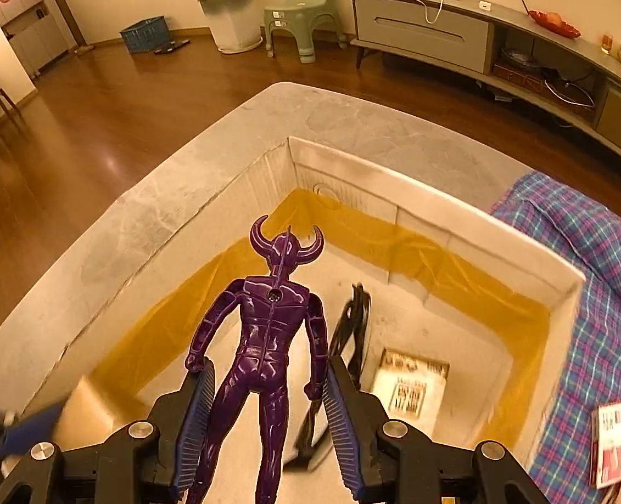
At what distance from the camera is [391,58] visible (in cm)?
160.0

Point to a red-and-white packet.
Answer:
(610, 447)

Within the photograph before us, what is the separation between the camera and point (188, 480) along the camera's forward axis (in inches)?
2.50

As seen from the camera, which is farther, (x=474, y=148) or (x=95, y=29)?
(x=95, y=29)

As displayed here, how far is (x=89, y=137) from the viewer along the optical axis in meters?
1.562

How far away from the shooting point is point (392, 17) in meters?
1.156

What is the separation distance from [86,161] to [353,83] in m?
1.374

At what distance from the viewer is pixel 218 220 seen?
21.8 cm

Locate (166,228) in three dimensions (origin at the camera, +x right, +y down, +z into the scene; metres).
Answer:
(-0.167, -0.030, 0.370)

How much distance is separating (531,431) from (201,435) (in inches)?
5.81

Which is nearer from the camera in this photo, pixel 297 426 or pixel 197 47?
pixel 297 426

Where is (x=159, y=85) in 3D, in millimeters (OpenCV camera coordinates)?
(-910, -1076, 1798)

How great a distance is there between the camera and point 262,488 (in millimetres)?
97

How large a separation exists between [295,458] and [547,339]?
187 millimetres

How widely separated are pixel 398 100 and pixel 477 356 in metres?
1.339

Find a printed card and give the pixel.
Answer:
(413,389)

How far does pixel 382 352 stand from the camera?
258mm

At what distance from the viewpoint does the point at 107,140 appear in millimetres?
1489

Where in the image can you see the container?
(558,323)

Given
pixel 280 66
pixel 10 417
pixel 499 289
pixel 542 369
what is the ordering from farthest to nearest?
1. pixel 280 66
2. pixel 499 289
3. pixel 542 369
4. pixel 10 417
